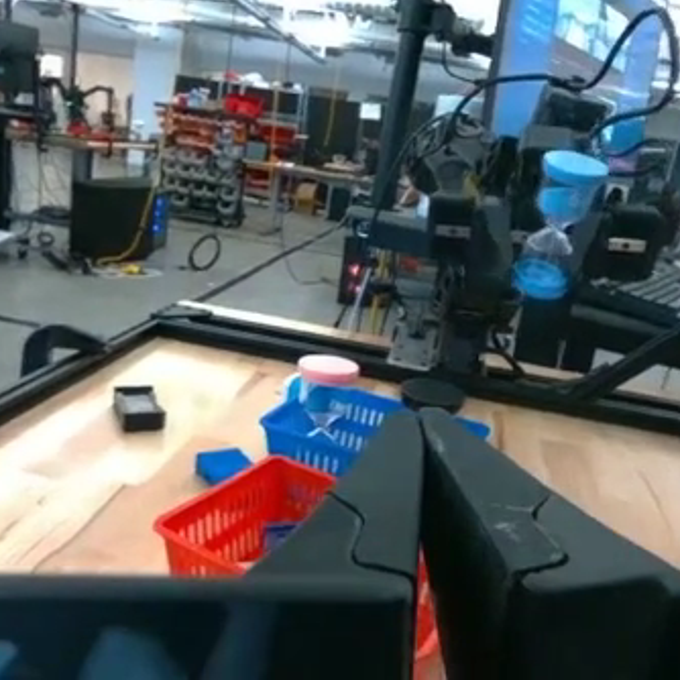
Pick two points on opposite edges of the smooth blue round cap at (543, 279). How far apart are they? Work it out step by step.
Physical span ≈ 3.7 cm
Edges: (516, 279), (567, 279)
Span in pixels = 567 - 516 = 51 px
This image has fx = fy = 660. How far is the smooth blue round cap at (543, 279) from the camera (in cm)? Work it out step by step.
Depth = focal length * physical span / span in pixels = 660 * 3.7 / 51 = 47.9 cm
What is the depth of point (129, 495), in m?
0.457
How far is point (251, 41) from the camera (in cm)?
478.2
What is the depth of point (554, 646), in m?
0.052
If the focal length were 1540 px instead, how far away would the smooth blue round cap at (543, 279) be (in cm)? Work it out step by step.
Depth = focal length * physical span / span in pixels = 1540 * 3.7 / 51 = 111.7 cm
